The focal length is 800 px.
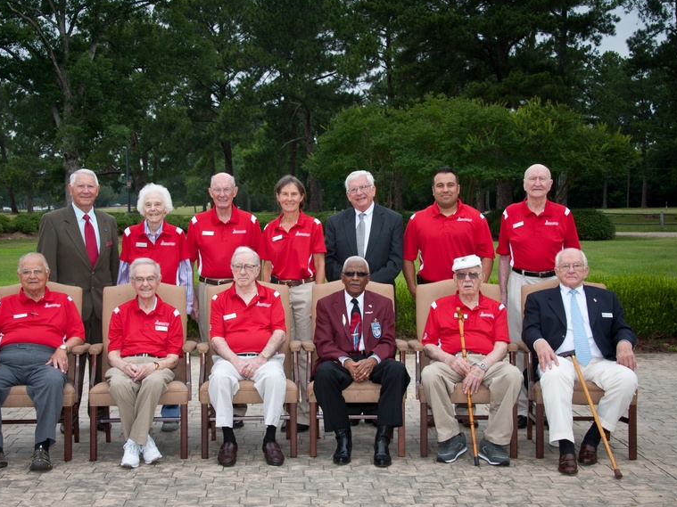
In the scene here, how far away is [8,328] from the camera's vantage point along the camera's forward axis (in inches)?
215

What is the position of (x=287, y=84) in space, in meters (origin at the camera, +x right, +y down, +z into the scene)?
(-2.69, -8.94, 42.12)

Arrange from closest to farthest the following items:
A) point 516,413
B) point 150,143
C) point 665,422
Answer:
point 516,413 < point 665,422 < point 150,143

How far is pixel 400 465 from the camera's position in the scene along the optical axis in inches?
204

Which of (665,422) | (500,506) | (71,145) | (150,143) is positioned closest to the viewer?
(500,506)

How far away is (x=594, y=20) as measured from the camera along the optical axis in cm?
3430

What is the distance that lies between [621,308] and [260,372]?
101 inches

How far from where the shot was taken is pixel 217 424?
526 centimetres

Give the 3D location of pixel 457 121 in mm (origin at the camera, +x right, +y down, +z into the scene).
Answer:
(4058, -4523, 27586)

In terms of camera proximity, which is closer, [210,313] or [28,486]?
[28,486]

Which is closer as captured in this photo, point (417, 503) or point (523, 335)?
point (417, 503)

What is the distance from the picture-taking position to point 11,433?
19.5ft

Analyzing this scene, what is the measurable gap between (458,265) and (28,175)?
3754cm

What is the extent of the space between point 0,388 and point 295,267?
2291 mm

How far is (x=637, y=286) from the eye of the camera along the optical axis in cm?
972

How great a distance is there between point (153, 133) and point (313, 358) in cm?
4011

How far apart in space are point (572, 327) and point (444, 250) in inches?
44.6

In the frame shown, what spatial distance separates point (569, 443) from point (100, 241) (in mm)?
3706

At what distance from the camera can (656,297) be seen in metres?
9.58

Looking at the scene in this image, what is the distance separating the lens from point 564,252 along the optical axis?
18.6 ft

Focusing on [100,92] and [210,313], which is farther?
[100,92]

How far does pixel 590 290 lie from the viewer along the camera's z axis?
18.5ft

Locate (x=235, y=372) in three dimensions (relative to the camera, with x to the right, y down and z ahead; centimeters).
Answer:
(-70, 80, 537)
